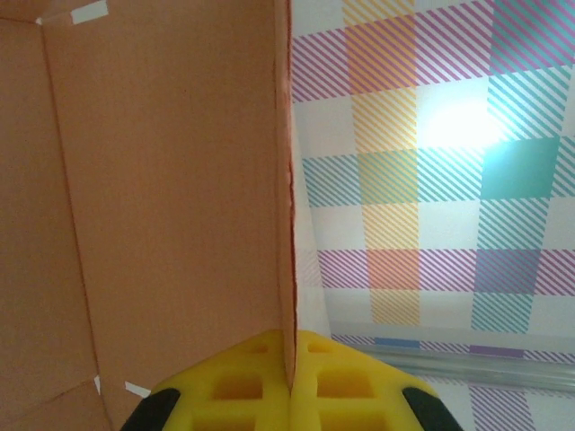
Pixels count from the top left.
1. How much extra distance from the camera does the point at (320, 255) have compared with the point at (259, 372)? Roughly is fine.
around 575 millimeters
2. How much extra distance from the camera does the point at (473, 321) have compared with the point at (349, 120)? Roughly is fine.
around 110 millimeters
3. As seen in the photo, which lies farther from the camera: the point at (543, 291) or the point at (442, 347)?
the point at (442, 347)
